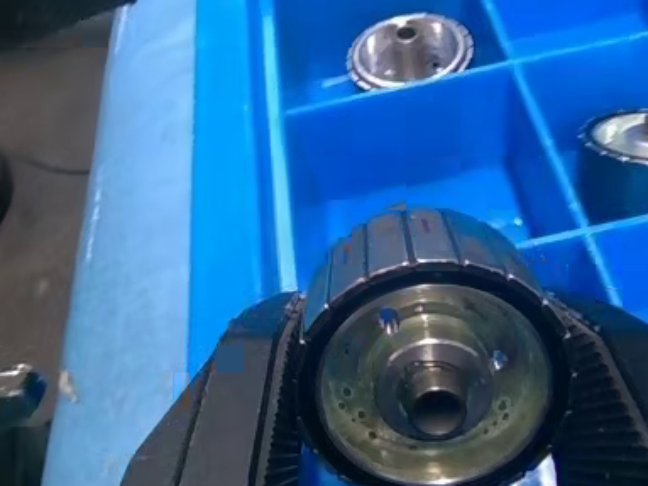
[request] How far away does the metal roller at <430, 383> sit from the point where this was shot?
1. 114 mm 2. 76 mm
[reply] 2
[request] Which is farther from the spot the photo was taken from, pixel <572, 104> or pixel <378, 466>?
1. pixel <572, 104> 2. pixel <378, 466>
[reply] 1
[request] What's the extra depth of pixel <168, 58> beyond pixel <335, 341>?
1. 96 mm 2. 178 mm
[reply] 2
